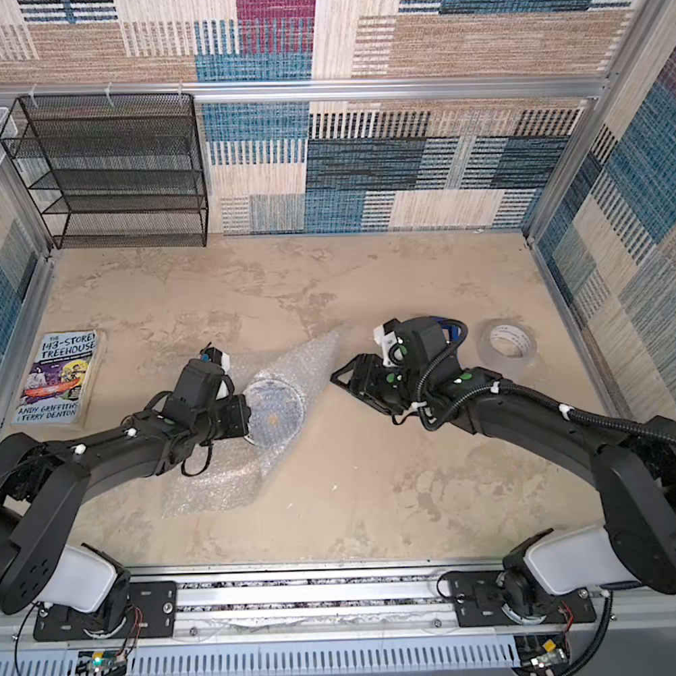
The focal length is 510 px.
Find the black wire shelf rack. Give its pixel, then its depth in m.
(101, 170), 1.121 m
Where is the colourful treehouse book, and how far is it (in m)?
(61, 365), 0.992 m
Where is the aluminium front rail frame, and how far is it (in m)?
(308, 621), 0.745 m
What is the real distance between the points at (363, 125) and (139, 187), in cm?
51.1
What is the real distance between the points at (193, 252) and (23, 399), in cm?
47.9
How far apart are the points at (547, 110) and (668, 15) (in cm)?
22.8
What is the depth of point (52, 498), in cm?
45.3
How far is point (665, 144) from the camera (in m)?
0.850
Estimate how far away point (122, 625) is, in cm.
72.9
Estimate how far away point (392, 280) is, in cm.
114.7
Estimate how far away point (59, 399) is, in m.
0.943
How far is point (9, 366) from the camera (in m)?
1.066
